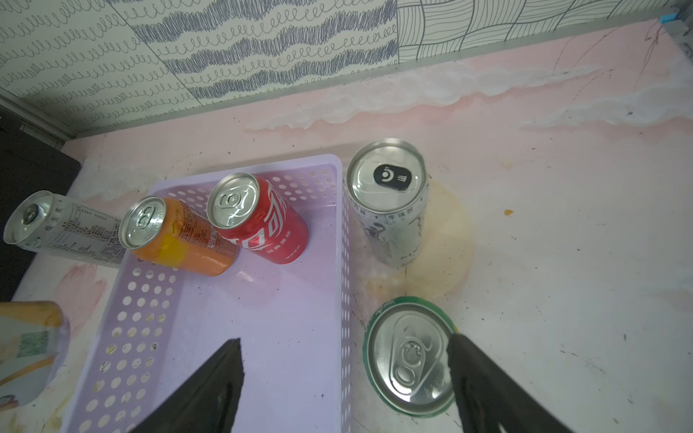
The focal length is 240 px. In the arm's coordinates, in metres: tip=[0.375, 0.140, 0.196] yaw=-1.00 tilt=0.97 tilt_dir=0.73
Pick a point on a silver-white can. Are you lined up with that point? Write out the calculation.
Silver-white can: pixel (386, 172)
Where the gripper would land, going straight down: (369, 350)
Gap right in the picture: about 0.021 m
Gap up in the picture: about 0.098 m
Picture right, in the arm's axes = (cos(yaw), sin(yaw)) = (cos(-1.00), sin(-1.00)) = (0.540, -0.841)
Picture up, in the arm's axes = (-sin(yaw), cos(yaw)) = (0.841, 0.540)
Move = gap right * picture right + gap up * picture up = 0.021 * (0.540, -0.841) + 0.098 * (0.841, 0.540) = (0.094, 0.035) m
New position = tip + move = (0.375, 0.140) + (0.094, 0.035) = (0.469, 0.175) m
Distance to move = sqrt(0.094^2 + 0.035^2) = 0.100 m
Lined up (within 0.02 m)? 0.100 >= 0.02, so no
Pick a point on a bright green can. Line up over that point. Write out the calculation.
Bright green can: pixel (410, 331)
Where the gripper would land, going straight down: (369, 350)
Gap right in the picture: about 0.027 m
Gap up in the picture: about 0.010 m
Picture right, in the arm's axes = (cos(yaw), sin(yaw)) = (cos(-1.00), sin(-1.00)) = (0.540, -0.841)
Picture up, in the arm's axes = (-sin(yaw), cos(yaw)) = (0.841, 0.540)
Move = gap right * picture right + gap up * picture up = 0.027 * (0.540, -0.841) + 0.010 * (0.841, 0.540) = (0.023, -0.017) m
New position = tip + move = (0.375, 0.140) + (0.023, -0.017) = (0.398, 0.123) m
Distance to move = sqrt(0.023^2 + (-0.017)^2) = 0.029 m
Already lined up (within 0.02 m)? 0.029 >= 0.02, so no
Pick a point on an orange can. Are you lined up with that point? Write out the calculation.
Orange can: pixel (167, 235)
Where the gripper would land, going straight down: (369, 350)
Gap right in the picture: about -0.196 m
Gap up in the picture: about 0.091 m
Picture right, in the arm's axes = (cos(yaw), sin(yaw)) = (cos(-1.00), sin(-1.00)) = (0.540, -0.841)
Picture up, in the arm's axes = (-sin(yaw), cos(yaw)) = (0.841, 0.540)
Move = gap right * picture right + gap up * picture up = -0.196 * (0.540, -0.841) + 0.091 * (0.841, 0.540) = (-0.029, 0.214) m
New position = tip + move = (0.375, 0.140) + (-0.029, 0.214) = (0.346, 0.354) m
Distance to move = sqrt((-0.029)^2 + 0.214^2) = 0.216 m
Lined up (within 0.02 m)? 0.216 >= 0.02, so no
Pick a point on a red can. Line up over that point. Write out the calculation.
Red can: pixel (251, 214)
Where the gripper would land, going straight down: (369, 350)
Gap right in the picture: about -0.100 m
Gap up in the picture: about 0.098 m
Picture right, in the arm's axes = (cos(yaw), sin(yaw)) = (cos(-1.00), sin(-1.00)) = (0.540, -0.841)
Picture up, in the arm's axes = (-sin(yaw), cos(yaw)) = (0.841, 0.540)
Move = gap right * picture right + gap up * picture up = -0.100 * (0.540, -0.841) + 0.098 * (0.841, 0.540) = (0.028, 0.137) m
New position = tip + move = (0.375, 0.140) + (0.028, 0.137) = (0.403, 0.277) m
Distance to move = sqrt(0.028^2 + 0.137^2) = 0.140 m
Already lined up (within 0.02 m)? 0.140 >= 0.02, so no
